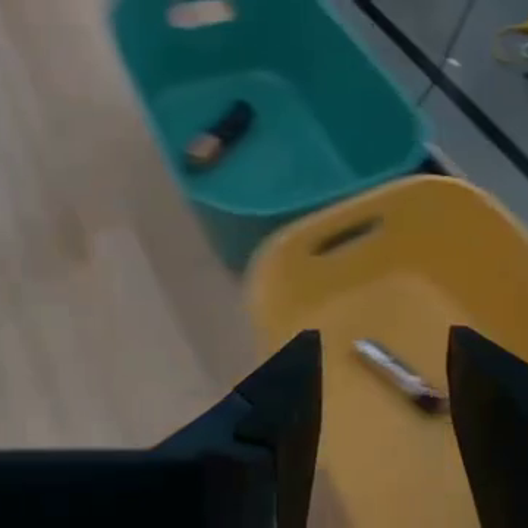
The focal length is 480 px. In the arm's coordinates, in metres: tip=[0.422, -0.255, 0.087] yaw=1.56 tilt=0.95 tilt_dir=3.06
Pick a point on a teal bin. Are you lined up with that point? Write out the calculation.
Teal bin: pixel (273, 56)
Where the gripper would land if lowered straight down: (335, 442)
Offset right in the image: about -0.038 m
Offset up in the image: about 0.212 m
Image right, in the arm's axes = (cos(yaw), sin(yaw)) = (cos(1.56), sin(1.56)) = (0.011, 1.000)
Image up, in the arm's axes = (-sin(yaw), cos(yaw)) = (-1.000, 0.011)
Move = offset right * image right + offset up * image up = -0.038 * (0.011, 1.000) + 0.212 * (-1.000, 0.011) = (-0.212, -0.036) m
Goal = tip + move = (0.422, -0.255) + (-0.212, -0.036) = (0.210, -0.291) m
Length of the move = sqrt((-0.212)^2 + (-0.036)^2) = 0.215 m
Lined up (within 0.02 m)? 0.215 >= 0.02, so no
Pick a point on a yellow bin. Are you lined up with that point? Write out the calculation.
Yellow bin: pixel (412, 261)
Where the gripper would land if lowered straight down: (335, 442)
Offset right in the image: about 0.034 m
Offset up in the image: about 0.078 m
Image right, in the arm's axes = (cos(yaw), sin(yaw)) = (cos(1.56), sin(1.56)) = (0.011, 1.000)
Image up, in the arm's axes = (-sin(yaw), cos(yaw)) = (-1.000, 0.011)
Move = offset right * image right + offset up * image up = 0.034 * (0.011, 1.000) + 0.078 * (-1.000, 0.011) = (-0.078, 0.035) m
Goal = tip + move = (0.422, -0.255) + (-0.078, 0.035) = (0.344, -0.220) m
Length of the move = sqrt((-0.078)^2 + 0.035^2) = 0.085 m
Lined up (within 0.02 m)? 0.085 >= 0.02, so no
